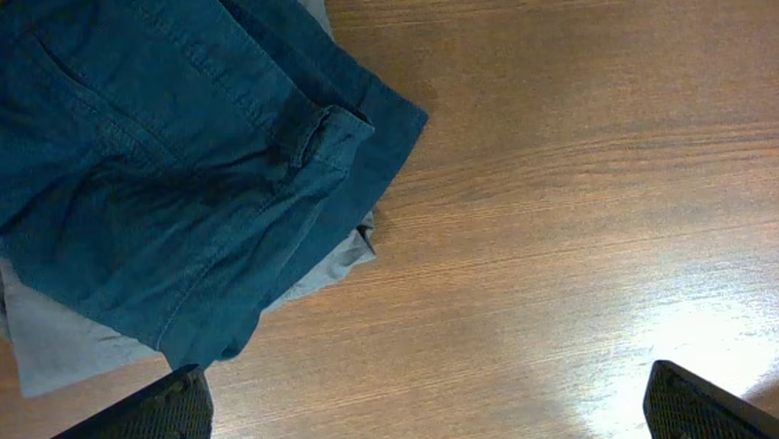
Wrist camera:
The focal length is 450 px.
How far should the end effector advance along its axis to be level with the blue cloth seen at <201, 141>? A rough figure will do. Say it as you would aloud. Twenty-three centimetres.
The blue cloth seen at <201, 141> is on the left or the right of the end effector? Left.
